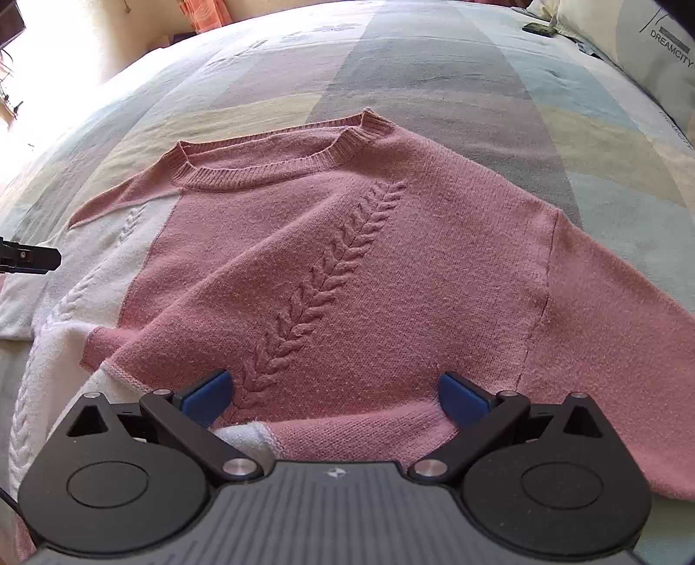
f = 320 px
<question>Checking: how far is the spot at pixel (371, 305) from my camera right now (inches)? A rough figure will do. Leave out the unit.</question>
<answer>7</answer>
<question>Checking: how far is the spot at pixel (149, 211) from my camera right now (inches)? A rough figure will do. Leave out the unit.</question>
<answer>10</answer>
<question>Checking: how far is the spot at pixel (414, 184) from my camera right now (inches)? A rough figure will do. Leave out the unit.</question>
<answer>8</answer>
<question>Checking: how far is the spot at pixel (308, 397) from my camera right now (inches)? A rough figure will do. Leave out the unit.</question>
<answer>6</answer>
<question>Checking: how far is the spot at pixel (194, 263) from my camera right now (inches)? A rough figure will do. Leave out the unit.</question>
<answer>8</answer>
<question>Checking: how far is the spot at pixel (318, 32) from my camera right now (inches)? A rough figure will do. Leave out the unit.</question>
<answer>20</answer>
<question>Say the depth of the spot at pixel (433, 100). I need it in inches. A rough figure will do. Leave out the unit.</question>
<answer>11</answer>
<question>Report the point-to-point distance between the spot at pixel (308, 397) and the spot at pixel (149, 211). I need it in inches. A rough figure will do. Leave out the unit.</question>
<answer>9</answer>
